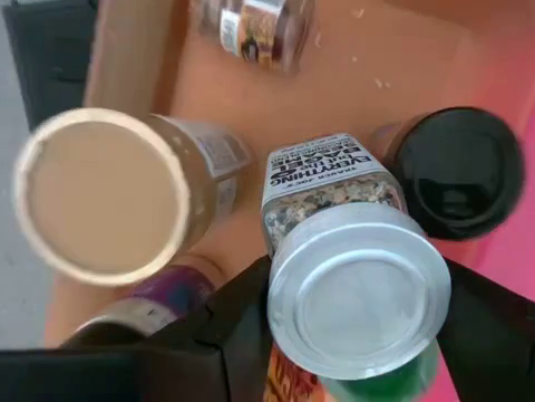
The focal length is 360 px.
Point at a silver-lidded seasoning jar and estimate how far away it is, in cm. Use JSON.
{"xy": [326, 173], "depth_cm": 10.7}
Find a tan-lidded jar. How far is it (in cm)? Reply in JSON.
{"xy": [127, 179], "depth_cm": 11.1}
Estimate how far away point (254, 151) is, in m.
0.217
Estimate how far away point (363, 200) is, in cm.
9.3
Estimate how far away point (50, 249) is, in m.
0.115
